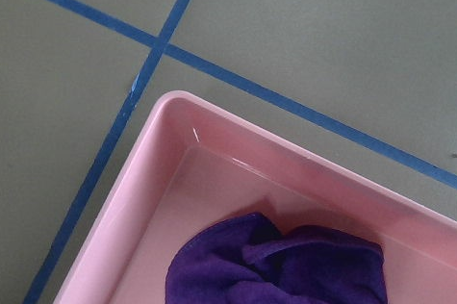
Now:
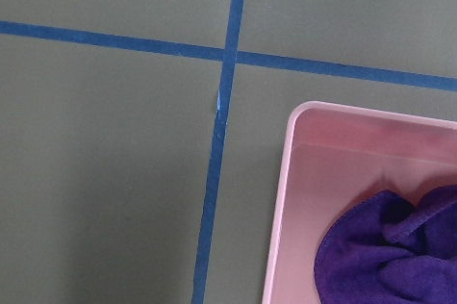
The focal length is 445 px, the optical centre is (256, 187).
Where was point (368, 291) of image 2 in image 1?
[209, 303]
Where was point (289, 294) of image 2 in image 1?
[138, 287]
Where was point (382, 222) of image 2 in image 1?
[248, 243]
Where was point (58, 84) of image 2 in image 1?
out of view
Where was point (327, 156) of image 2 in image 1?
[219, 165]
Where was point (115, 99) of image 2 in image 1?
[38, 50]
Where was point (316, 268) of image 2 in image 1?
[169, 269]
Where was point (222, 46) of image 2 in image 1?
[156, 34]
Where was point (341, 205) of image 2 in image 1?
[217, 216]
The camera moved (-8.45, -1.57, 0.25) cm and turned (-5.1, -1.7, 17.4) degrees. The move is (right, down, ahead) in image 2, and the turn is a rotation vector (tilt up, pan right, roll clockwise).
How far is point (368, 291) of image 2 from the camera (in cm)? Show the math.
Same point in image 1: (209, 303)
Lens distortion: small
With the camera's turn undone = (209, 303) rotated by (5.1, 1.7, -17.4) degrees = (253, 269)
Shift in x = 253 - 368 = -115 px
Pixels from centre = 253 - 256 = -3 px
Depth = (focal length * move right - pixels from centre * move ahead) / shift = (445 * (-8.45) - (-3) * 0.25) / (-115) = (-3760.25 - (-0.75)) / (-115) = -3759.5 / (-115) = 32.7 cm
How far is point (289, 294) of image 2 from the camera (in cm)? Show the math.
Same point in image 1: (138, 287)
Lens distortion: small
With the camera's turn undone = (138, 287) rotated by (5.1, 1.7, -17.4) degrees = (182, 274)
Shift in x = 182 - 289 = -107 px
Pixels from centre = 182 - 256 = -74 px
Depth = (focal length * move right - pixels from centre * move ahead) / shift = (445 * (-8.45) - (-74) * 0.25) / (-107) = (-3760.25 - (-18.5)) / (-107) = -3741.75 / (-107) = 35.0 cm
